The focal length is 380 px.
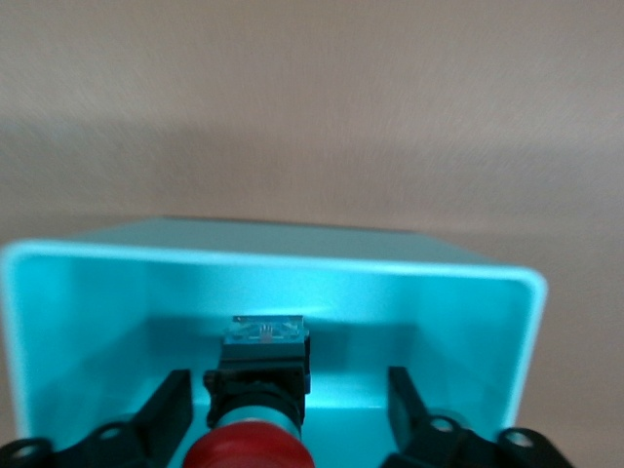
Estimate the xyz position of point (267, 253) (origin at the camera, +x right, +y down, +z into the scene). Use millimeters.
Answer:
(-14, 5, 113)

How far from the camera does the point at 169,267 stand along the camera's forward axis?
16.9 cm

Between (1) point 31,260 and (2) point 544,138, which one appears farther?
(2) point 544,138

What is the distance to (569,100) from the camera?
0.535 feet

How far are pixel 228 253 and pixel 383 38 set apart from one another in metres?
0.109

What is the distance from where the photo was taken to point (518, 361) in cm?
14.0

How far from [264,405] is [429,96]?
136 millimetres

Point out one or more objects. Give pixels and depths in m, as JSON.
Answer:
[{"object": "cyan box", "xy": [88, 282], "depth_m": 0.130}, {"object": "red button", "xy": [255, 429], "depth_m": 0.105}]

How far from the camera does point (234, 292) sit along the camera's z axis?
175mm

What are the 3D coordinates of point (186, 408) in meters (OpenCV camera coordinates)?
(-0.051, 0.067, 0.148)

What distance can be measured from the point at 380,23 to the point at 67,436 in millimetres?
189

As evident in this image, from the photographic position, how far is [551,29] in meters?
0.155

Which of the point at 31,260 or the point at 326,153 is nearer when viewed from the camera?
the point at 31,260

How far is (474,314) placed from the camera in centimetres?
15.2

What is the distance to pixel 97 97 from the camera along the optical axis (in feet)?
0.495

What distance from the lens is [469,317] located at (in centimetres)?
15.4

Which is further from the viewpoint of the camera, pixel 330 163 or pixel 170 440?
pixel 330 163

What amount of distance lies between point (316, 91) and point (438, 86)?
5.1 centimetres
